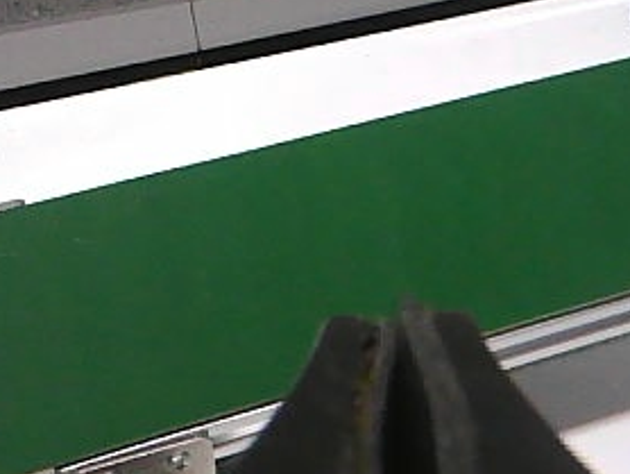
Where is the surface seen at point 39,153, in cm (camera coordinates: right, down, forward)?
(-15.9, -4.9, 66.0)

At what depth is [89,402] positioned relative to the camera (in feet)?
1.394

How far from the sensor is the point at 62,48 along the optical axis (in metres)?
0.686

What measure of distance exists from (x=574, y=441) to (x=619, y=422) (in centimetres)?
2.2

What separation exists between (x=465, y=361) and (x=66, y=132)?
0.600 meters

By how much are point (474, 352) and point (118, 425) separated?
0.329m

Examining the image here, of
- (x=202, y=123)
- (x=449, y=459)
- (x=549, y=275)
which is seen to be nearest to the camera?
(x=449, y=459)

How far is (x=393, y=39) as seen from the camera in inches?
28.52

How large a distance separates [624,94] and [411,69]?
0.186 m

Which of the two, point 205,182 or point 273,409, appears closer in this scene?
point 273,409

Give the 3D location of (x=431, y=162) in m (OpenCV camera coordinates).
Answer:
(0.054, -0.034, 0.510)

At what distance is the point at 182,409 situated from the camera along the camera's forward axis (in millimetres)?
418

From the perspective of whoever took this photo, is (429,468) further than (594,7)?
No

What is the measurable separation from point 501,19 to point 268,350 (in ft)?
1.244

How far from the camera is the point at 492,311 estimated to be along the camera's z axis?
43.9cm

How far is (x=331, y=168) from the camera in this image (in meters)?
0.513

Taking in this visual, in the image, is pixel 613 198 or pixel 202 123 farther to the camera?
pixel 202 123

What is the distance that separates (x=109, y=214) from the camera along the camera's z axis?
504 millimetres

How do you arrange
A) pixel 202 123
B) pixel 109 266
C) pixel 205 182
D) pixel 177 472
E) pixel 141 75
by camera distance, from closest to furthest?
pixel 177 472 < pixel 109 266 < pixel 205 182 < pixel 202 123 < pixel 141 75

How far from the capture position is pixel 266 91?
691 millimetres

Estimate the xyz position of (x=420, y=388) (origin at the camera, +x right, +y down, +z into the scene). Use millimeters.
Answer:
(9, 13, 97)

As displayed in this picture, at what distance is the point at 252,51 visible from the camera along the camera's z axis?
726 millimetres

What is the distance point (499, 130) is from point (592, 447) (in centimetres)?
15.0
